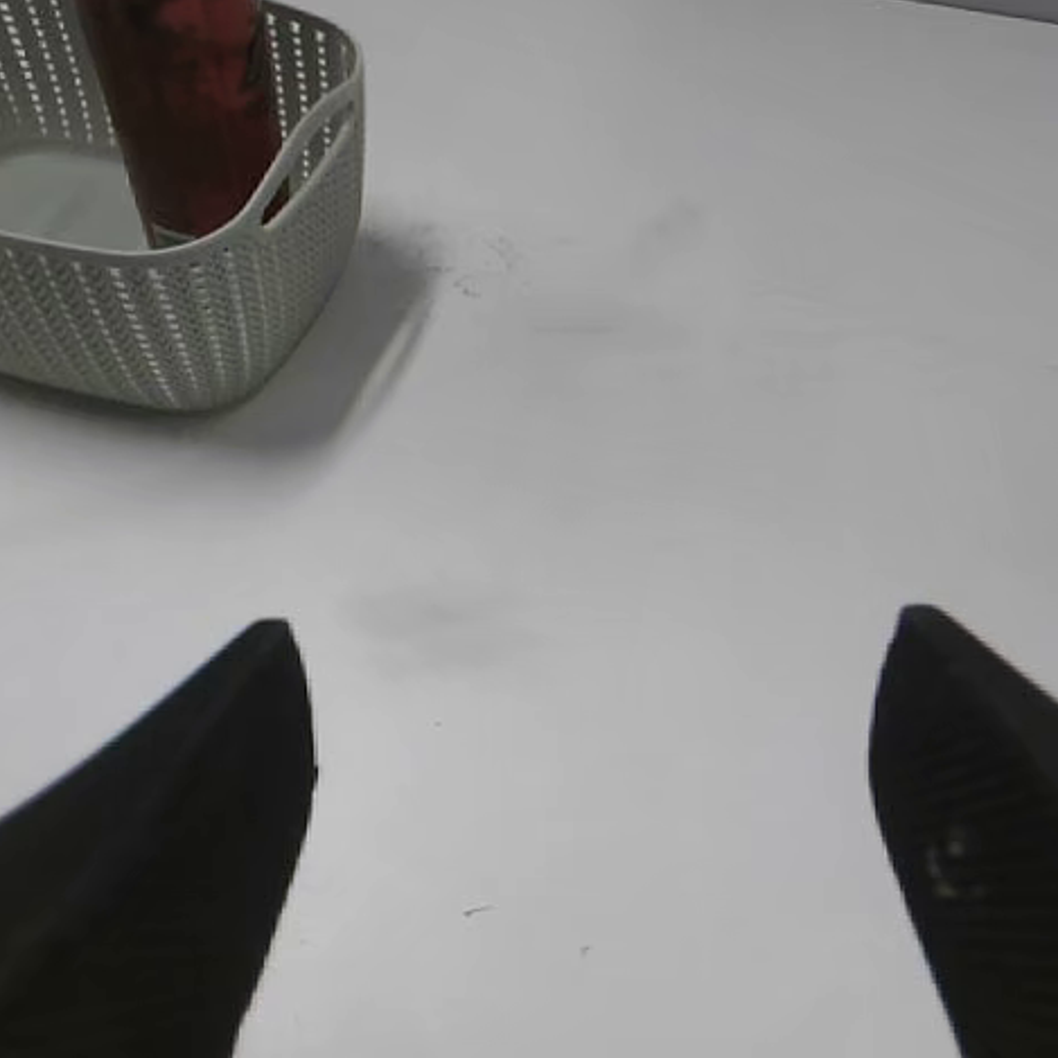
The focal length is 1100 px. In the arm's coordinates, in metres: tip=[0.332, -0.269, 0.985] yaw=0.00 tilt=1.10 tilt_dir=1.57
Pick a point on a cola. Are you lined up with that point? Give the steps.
Cola: at (177, 89)
Going straight down, the gripper lands: below the image
Gap right in the image: about -0.133 m
Gap up in the image: about 0.269 m
Image right, in the arm's axes = (cos(yaw), sin(yaw)) = (cos(0.00), sin(0.00)) = (1.000, 0.000)
Image up, in the arm's axes = (-sin(yaw), cos(yaw)) = (0.000, 1.000)
Move = gap right * image right + gap up * image up = -0.133 * (1.000, 0.000) + 0.269 * (0.000, 1.000) = (-0.133, 0.269) m
Target = tip + move = (0.332, -0.269) + (-0.133, 0.269) = (0.199, 0.000) m
Length of the move = sqrt((-0.133)^2 + 0.269^2) = 0.300 m
Lined up (within 0.02 m)? 0.300 >= 0.02, so no
